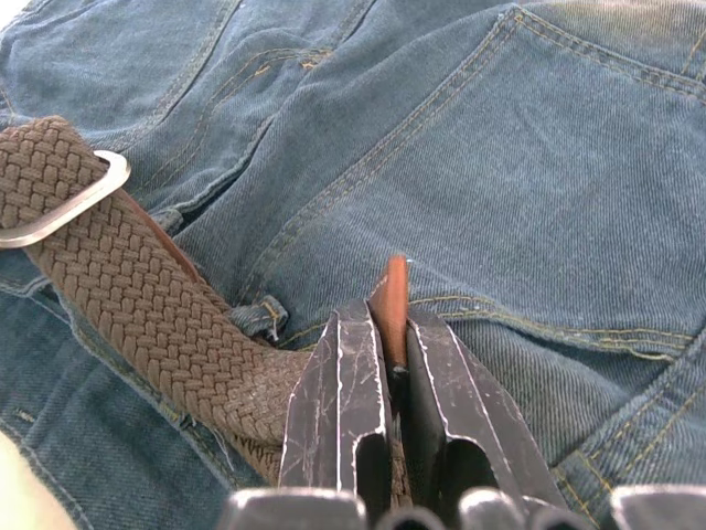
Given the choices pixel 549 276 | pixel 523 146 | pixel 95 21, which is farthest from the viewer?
pixel 95 21

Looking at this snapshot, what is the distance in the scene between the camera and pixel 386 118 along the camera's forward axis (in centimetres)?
19.8

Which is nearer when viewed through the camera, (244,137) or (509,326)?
(509,326)

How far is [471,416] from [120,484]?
0.387 ft

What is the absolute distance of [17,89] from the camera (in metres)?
0.24

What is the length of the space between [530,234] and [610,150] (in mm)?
53

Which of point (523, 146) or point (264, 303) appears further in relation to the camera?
point (523, 146)

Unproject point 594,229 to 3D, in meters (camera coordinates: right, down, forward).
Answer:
(0.087, -0.012, 0.154)

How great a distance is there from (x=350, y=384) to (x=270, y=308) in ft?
0.28

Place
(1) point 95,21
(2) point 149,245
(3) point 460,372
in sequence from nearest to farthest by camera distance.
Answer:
(3) point 460,372 < (2) point 149,245 < (1) point 95,21

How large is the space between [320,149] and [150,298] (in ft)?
0.34

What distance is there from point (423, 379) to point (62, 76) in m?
0.28

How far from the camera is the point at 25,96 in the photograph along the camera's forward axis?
0.795 ft

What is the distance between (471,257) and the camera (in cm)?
15.5

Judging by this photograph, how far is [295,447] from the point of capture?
5.9 centimetres

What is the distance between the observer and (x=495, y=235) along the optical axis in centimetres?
15.8

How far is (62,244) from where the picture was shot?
0.366 feet

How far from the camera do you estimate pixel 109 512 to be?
0.405 ft

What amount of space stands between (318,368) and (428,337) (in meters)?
0.02

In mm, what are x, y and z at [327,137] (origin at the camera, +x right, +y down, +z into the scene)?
(-11, -56, 192)

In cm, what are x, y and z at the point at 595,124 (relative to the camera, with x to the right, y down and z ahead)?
(10.1, -5.8, 17.7)

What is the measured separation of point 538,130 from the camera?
0.18m
